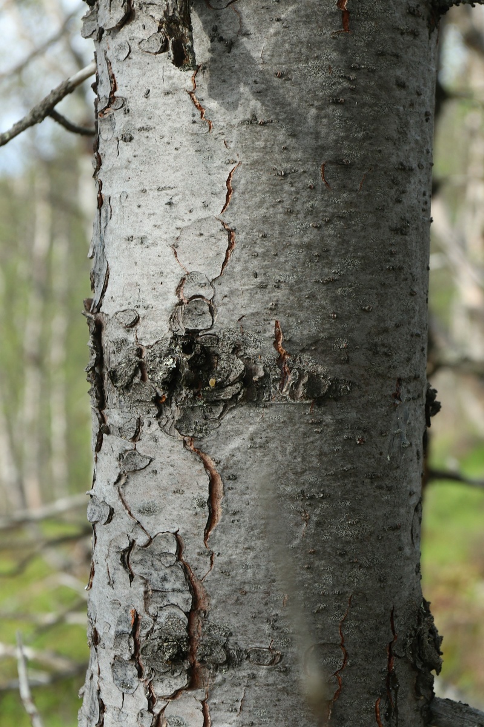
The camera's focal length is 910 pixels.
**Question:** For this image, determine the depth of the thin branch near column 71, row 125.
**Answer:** Roughly 0.769 meters.

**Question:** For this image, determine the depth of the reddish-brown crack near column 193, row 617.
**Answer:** Roughly 0.574 meters.

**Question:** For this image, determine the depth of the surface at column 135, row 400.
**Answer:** Roughly 0.587 meters.

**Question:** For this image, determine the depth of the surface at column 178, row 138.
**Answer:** Roughly 0.572 meters.

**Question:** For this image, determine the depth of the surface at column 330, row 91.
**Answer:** Roughly 0.567 meters.

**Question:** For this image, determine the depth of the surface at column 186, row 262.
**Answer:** Roughly 0.570 meters.

